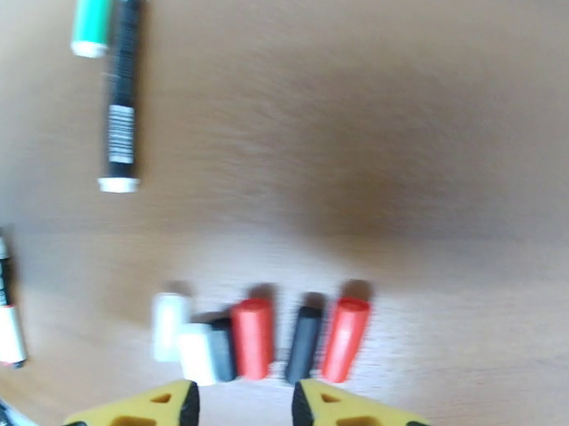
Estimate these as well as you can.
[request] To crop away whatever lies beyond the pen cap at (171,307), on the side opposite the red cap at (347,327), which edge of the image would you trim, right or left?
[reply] left
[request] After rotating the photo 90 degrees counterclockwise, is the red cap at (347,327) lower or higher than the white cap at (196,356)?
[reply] higher
